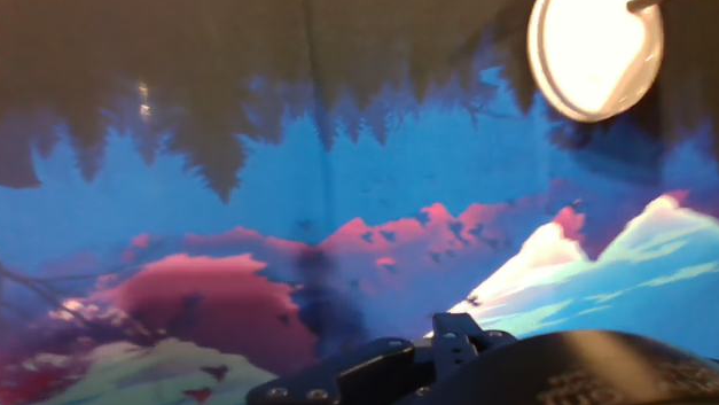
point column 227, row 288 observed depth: 15 inches
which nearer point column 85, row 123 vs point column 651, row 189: point column 85, row 123
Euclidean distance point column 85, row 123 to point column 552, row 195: 16 inches
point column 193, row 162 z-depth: 15 inches
